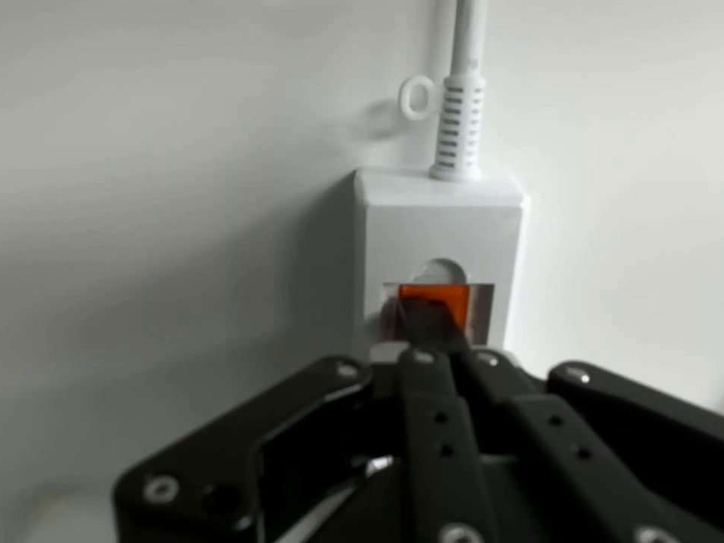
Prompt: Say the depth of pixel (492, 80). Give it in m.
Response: 0.182 m.

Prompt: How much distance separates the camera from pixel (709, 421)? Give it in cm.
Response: 11.0 cm.

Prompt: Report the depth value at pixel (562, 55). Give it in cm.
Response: 18.1 cm.

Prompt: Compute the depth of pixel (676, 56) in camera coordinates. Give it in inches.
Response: 7.2 in.

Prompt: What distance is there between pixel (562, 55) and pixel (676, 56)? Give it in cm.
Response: 3.6 cm.

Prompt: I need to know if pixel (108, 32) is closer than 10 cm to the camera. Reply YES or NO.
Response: NO.

